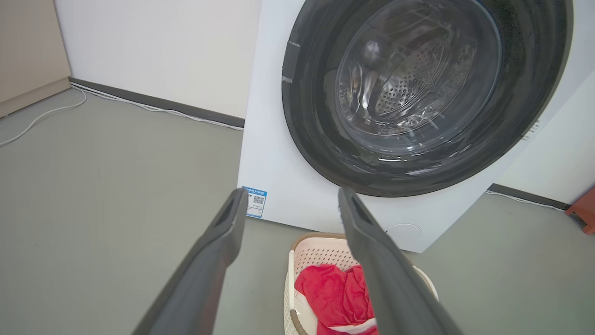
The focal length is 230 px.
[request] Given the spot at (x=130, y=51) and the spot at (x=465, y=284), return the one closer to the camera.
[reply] The spot at (x=465, y=284)
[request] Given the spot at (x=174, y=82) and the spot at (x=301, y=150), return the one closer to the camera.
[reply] The spot at (x=301, y=150)
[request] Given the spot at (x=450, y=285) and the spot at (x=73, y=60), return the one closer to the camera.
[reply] The spot at (x=450, y=285)
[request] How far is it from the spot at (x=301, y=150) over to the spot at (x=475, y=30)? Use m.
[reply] About 0.382 m
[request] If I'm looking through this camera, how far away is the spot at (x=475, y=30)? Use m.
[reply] About 0.378 m
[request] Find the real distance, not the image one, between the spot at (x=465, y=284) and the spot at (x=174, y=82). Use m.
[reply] About 1.396 m
